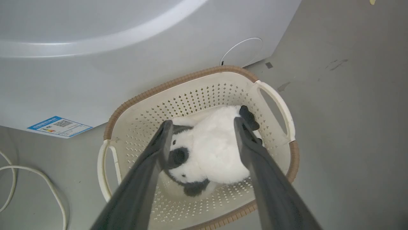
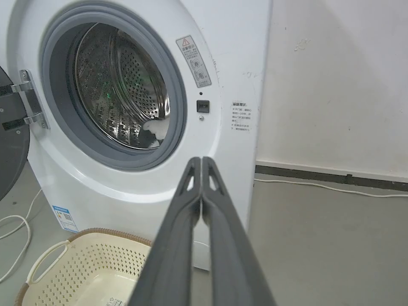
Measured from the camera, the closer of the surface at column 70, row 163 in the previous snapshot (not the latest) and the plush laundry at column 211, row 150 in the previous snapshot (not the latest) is the plush laundry at column 211, row 150 in the previous snapshot (not the latest).
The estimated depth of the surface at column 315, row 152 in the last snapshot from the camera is 87 centimetres.
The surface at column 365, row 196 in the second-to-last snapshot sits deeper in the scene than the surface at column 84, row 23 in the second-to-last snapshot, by 14 centimetres.
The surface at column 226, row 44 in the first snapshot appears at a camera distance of 31 centimetres.
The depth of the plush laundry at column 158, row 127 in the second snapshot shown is 65 centimetres.
